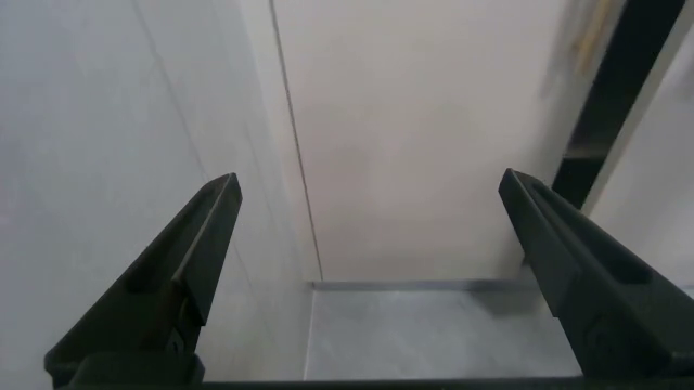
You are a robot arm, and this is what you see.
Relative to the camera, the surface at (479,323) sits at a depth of 0.765 metres.
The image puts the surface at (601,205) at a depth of 0.603 metres.
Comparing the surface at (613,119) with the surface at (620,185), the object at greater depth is the surface at (620,185).
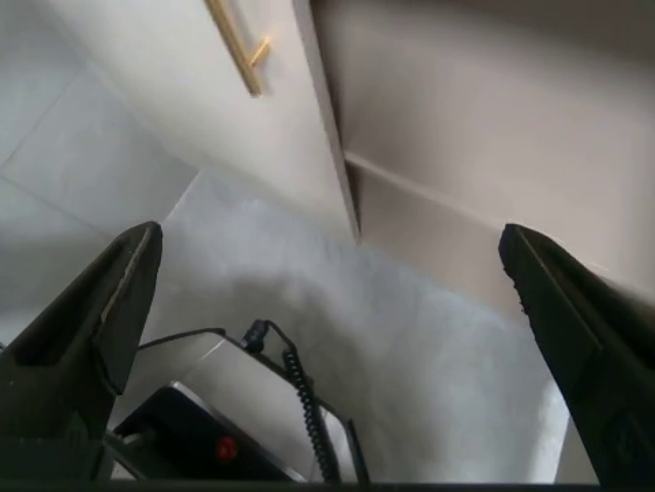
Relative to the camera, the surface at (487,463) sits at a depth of 0.728 metres.
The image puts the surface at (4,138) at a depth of 0.626 metres.
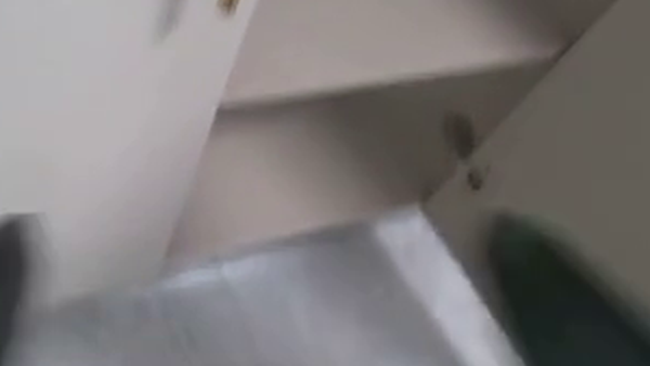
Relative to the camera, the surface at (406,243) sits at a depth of 1.030 metres.
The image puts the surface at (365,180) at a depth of 0.972 metres.
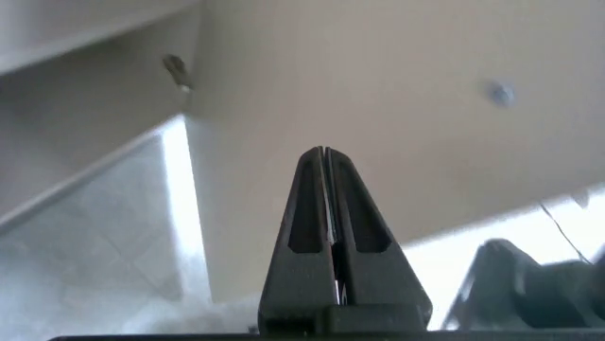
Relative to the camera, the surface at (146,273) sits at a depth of 0.598 metres.
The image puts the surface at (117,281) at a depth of 0.575 metres.
